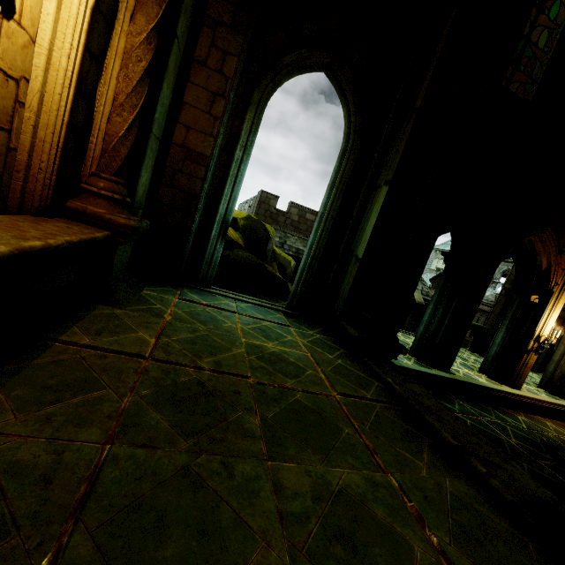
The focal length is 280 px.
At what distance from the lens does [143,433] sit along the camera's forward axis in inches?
78.2

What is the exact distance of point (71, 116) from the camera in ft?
10.3

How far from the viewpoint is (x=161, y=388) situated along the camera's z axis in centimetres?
250

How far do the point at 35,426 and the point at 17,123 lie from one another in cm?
288

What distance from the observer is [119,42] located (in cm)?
364

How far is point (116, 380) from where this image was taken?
2.41 m

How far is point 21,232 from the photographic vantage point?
2.38 metres

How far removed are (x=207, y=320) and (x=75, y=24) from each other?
3.70 meters

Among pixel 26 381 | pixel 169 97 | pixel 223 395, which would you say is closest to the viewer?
pixel 26 381

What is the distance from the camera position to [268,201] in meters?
19.1

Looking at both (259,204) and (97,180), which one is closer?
(97,180)

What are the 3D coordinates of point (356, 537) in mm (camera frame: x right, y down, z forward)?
(459, 1587, 1761)

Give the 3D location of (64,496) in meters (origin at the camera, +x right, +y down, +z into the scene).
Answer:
(-1.11, 1.10, 1.45)

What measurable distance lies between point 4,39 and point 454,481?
5.51 meters

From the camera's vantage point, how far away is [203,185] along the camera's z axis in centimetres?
529

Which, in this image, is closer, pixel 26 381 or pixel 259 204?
pixel 26 381

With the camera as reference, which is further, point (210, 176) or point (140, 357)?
point (210, 176)

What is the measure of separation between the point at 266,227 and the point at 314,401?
9.40m

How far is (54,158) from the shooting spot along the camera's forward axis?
123 inches

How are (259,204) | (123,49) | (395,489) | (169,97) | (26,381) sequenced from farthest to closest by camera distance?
(259,204) > (169,97) > (123,49) > (395,489) > (26,381)

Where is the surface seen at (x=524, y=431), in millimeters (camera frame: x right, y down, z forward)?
(5499, 3375, 6410)

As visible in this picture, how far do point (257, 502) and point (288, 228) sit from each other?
61.7 feet

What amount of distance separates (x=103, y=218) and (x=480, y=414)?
848cm
